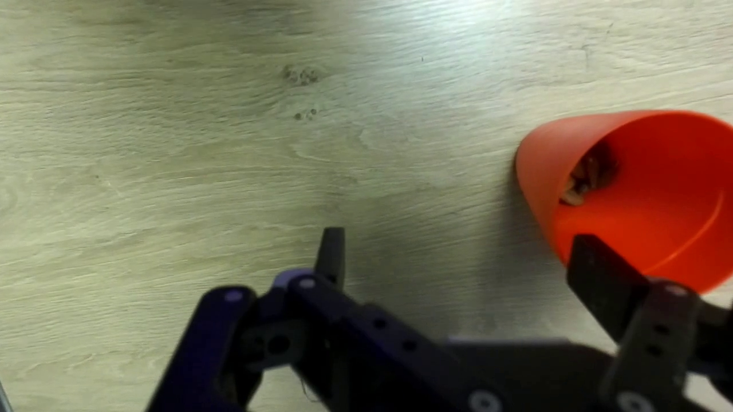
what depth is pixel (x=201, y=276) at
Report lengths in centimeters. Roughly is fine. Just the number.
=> 35
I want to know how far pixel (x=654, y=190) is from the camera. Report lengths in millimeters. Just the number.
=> 239
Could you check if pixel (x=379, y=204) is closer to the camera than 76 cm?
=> yes
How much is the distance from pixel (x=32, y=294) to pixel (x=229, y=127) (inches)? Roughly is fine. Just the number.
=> 9
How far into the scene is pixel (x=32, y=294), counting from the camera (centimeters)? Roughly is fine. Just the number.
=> 37
